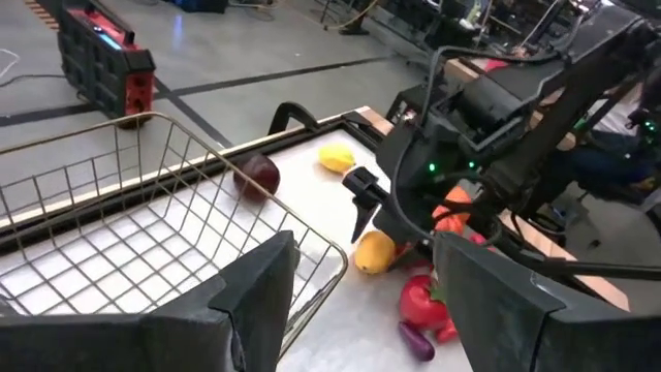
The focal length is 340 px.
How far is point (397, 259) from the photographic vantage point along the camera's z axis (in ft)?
1.68

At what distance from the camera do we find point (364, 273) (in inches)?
19.52

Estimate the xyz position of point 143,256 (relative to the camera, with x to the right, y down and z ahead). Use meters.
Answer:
(-0.220, 0.077, 0.382)

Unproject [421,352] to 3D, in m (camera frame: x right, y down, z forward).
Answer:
(0.109, 0.203, 0.413)

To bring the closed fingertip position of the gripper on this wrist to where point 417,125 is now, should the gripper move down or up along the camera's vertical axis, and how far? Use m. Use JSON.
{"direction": "up", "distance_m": 0.085}

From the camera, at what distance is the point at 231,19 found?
3341mm

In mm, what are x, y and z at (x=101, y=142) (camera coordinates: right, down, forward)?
(-1112, -227, 1588)

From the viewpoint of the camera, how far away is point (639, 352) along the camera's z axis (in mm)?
42

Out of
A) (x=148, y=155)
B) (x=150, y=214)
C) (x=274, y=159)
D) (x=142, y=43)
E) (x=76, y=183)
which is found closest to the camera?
(x=150, y=214)

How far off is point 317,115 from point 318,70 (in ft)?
2.81

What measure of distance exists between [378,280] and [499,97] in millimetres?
294

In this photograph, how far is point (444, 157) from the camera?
34.7 cm

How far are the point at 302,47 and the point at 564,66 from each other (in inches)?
137.58

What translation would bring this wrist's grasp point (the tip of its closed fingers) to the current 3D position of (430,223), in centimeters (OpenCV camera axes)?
(10.1, 2.1, 27.8)

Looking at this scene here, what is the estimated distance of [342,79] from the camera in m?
3.34

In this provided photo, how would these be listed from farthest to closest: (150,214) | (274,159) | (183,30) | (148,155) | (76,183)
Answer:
(183,30), (148,155), (76,183), (274,159), (150,214)

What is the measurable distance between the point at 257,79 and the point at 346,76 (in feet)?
3.56

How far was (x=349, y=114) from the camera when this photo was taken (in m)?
0.82

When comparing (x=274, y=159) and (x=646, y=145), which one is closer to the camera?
(x=274, y=159)

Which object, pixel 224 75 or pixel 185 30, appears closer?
pixel 224 75

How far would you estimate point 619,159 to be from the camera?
69.26 inches

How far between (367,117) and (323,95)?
2163mm

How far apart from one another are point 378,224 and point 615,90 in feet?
1.24

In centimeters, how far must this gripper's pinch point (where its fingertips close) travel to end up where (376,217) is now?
34.5

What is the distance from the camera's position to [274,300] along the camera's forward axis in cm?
8.2

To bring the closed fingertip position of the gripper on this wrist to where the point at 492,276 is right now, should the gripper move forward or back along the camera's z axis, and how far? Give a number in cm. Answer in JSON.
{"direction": "back", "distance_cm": 3.6}

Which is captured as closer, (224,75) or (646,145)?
(646,145)
